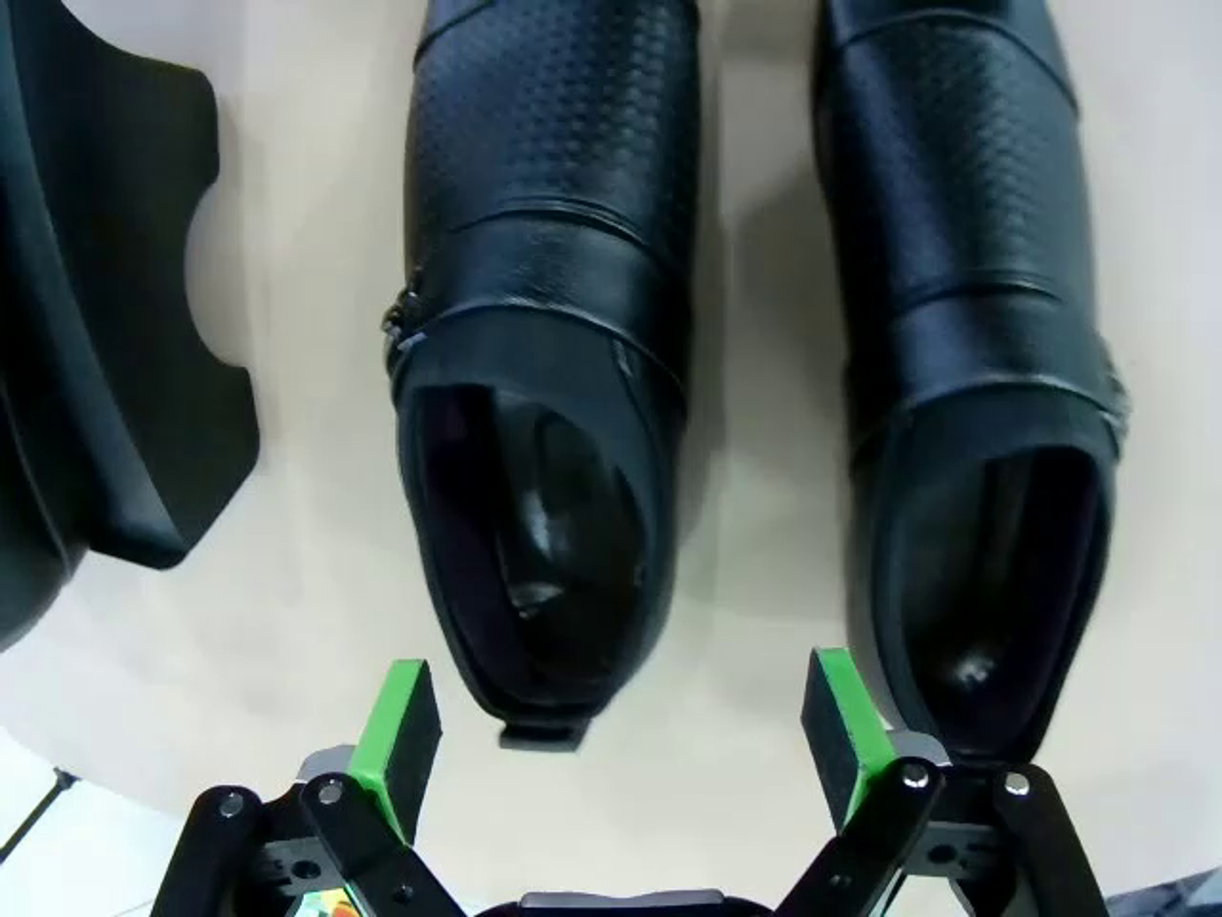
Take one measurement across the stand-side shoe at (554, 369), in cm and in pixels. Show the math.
Actual size ≈ 7.0 cm
Edge pixels: (388, 363), (688, 375)
Size in pixels = √((688 − 388)² + (375 − 363)²) = 300 px
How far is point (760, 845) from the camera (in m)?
0.334
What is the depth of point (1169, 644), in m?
0.245
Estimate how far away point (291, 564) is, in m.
0.299
